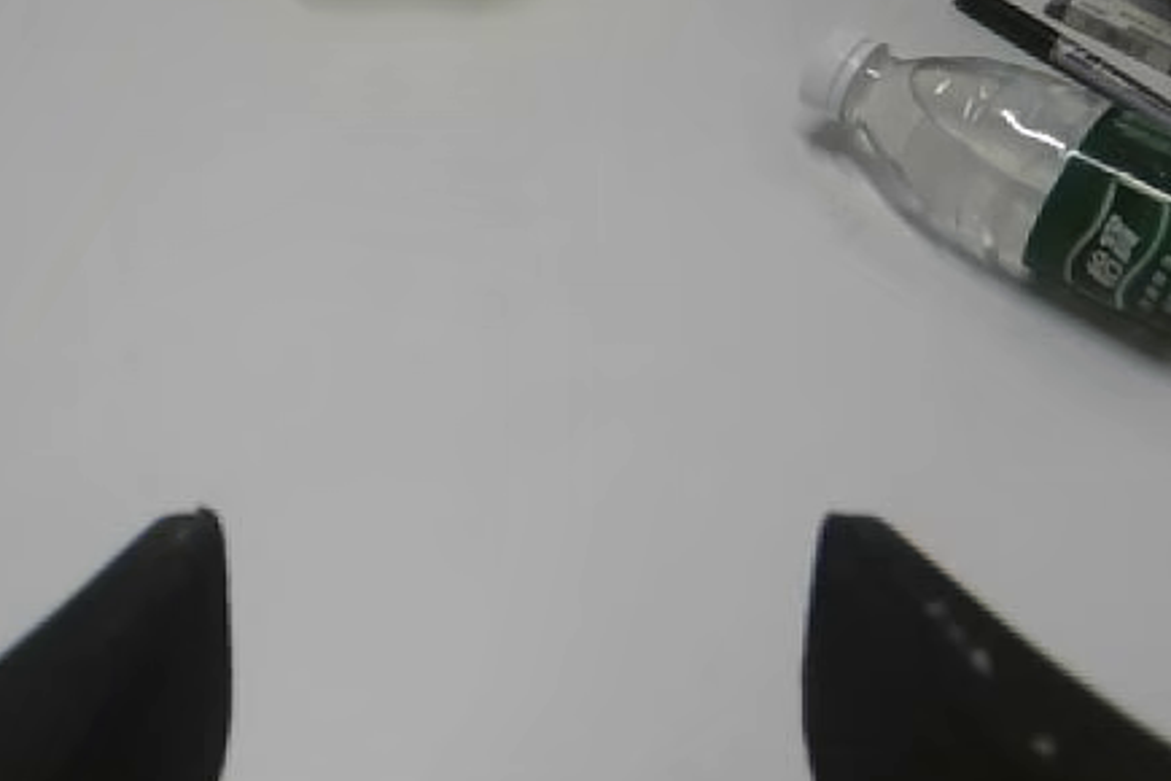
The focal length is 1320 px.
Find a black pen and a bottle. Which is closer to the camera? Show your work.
Black pen: at (1024, 30), depth ≈ 52.1 cm
Bottle: at (1142, 219), depth ≈ 40.0 cm
Depths: 40.0 < 52.1
Closer: bottle
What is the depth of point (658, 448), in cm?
41.1
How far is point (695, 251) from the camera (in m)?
0.462
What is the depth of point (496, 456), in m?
0.412
